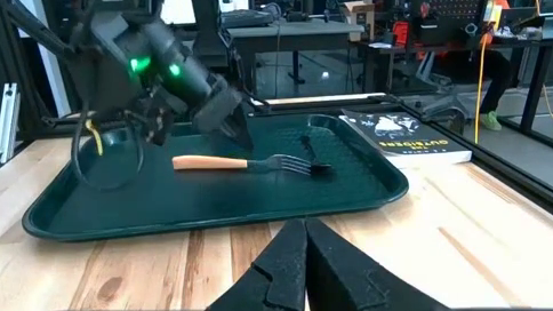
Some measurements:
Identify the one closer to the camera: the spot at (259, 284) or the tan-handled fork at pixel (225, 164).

In the depth comparison of the spot at (259, 284) and the tan-handled fork at pixel (225, 164), the closer one is the spot at (259, 284).

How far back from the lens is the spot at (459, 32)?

Relative to the camera, the spot at (459, 32) sits at a depth of 227.1 cm.

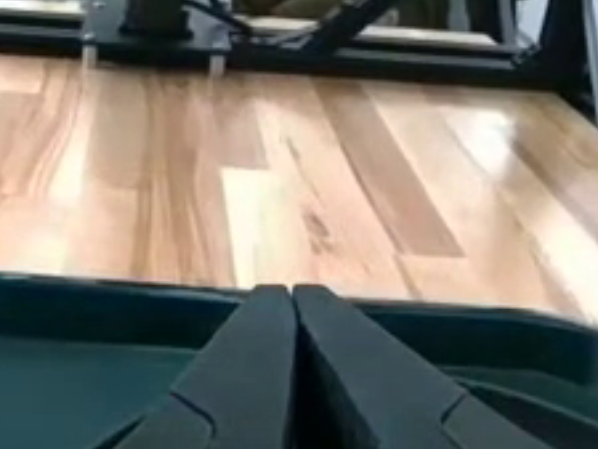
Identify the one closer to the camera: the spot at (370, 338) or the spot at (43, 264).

In the depth comparison of the spot at (370, 338) and the spot at (43, 264), the closer one is the spot at (370, 338).

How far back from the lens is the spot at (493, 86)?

Relative to the camera, the spot at (493, 86) sits at a depth of 79.9 cm.

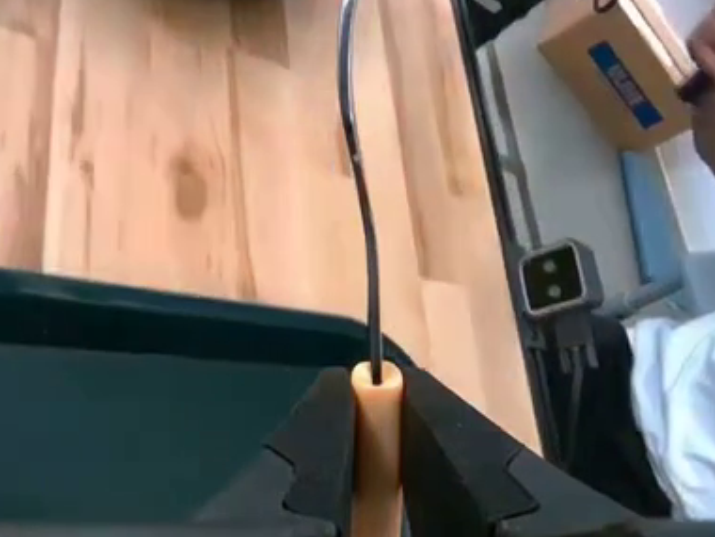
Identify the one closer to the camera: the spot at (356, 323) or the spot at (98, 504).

In the depth comparison of the spot at (356, 323) and the spot at (98, 504), the closer one is the spot at (98, 504).

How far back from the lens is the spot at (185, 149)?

Relative to the camera, the spot at (185, 149) sits at a depth of 30.2 cm.

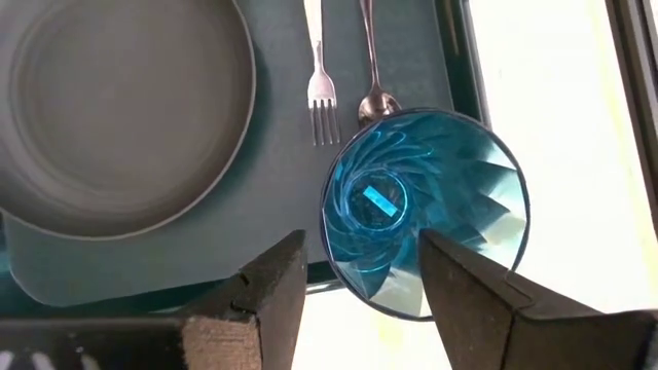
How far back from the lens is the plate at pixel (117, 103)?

Relative to the camera, the plate at pixel (117, 103) sits at a depth of 29.9 cm.

